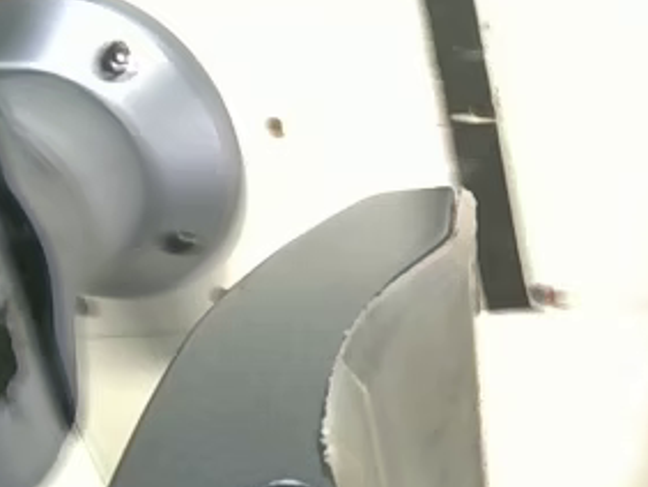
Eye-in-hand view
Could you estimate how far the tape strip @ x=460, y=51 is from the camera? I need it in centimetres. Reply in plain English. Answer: The tape strip @ x=460, y=51 lies at roughly 26.4 cm from the camera.
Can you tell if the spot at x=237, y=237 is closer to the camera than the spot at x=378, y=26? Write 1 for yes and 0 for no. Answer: 0
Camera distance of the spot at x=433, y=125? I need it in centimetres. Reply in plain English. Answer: The distance from the camera to the spot at x=433, y=125 is 27.7 cm.
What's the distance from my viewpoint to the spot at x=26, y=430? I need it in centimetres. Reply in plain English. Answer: The distance from the camera to the spot at x=26, y=430 is 23.6 cm.
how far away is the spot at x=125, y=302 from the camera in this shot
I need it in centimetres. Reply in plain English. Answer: From the lens, the spot at x=125, y=302 is about 34.6 cm away.
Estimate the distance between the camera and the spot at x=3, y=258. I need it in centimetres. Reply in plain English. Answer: As far as I can tell, the spot at x=3, y=258 is 22.7 cm from the camera.
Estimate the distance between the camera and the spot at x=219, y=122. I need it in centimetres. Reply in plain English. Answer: From the lens, the spot at x=219, y=122 is about 29.2 cm away.
